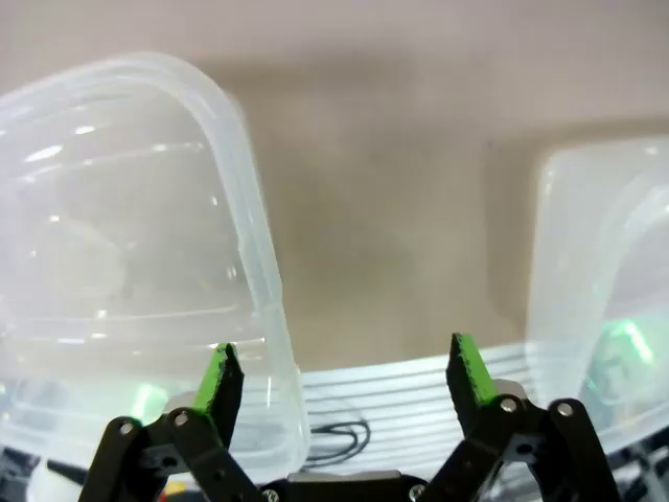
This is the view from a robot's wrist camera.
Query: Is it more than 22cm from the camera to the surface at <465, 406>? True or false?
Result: false
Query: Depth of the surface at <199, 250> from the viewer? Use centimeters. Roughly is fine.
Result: 22cm
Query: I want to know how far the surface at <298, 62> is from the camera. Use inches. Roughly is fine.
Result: 7in
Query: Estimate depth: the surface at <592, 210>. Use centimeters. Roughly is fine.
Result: 21cm
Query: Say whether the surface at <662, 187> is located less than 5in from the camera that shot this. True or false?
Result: false
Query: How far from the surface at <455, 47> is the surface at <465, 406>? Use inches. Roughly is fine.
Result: 6in
